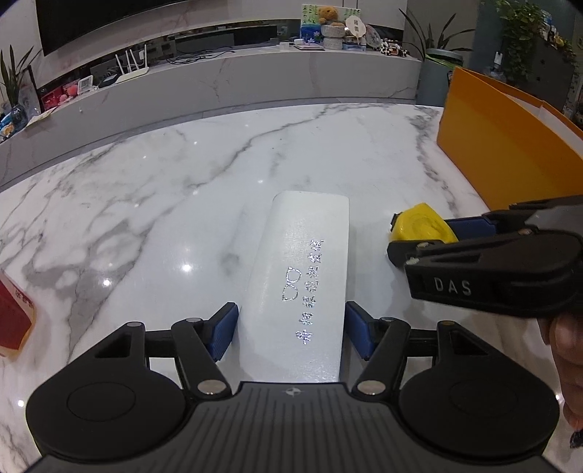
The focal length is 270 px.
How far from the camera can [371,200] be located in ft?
0.77

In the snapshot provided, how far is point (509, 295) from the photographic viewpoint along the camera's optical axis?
0.07 m

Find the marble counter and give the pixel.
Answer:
[152,203]

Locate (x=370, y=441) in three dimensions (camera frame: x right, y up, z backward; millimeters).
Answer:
(16, -40, -43)

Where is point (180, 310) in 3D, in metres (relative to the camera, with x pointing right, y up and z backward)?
(-0.074, -0.043, -0.165)

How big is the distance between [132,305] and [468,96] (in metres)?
0.38

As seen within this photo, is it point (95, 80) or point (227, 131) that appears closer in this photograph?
point (227, 131)

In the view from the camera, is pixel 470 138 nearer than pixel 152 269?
No

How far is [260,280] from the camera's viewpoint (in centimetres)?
14.2

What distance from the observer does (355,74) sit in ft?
4.46

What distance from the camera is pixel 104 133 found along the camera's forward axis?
120.6cm

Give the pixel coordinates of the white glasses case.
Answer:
(301, 268)

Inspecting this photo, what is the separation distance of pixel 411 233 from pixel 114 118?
5.351ft

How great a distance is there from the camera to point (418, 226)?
0.595ft

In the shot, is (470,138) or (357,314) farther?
(470,138)

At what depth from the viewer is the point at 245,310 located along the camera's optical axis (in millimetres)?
133

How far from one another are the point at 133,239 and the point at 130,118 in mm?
1450

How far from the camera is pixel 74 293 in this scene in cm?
16.7

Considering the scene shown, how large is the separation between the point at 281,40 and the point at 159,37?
0.76 meters

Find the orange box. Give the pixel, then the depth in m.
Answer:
[500, 152], 0.201 m
